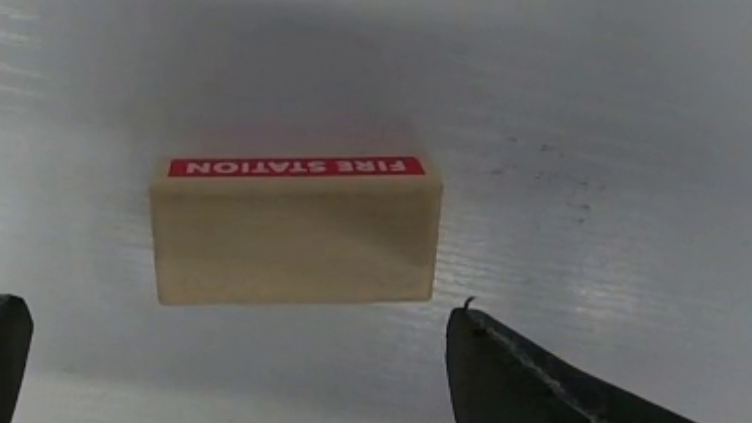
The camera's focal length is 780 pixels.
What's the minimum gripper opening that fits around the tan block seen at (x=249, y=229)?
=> Maybe 1.2 in.
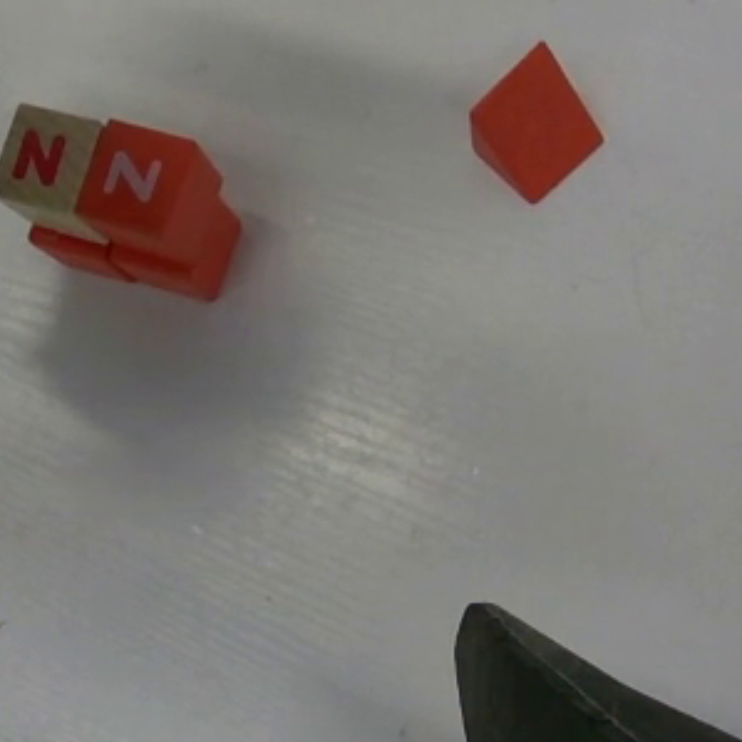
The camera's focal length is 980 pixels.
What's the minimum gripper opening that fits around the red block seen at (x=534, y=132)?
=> Maybe 1.4 in.
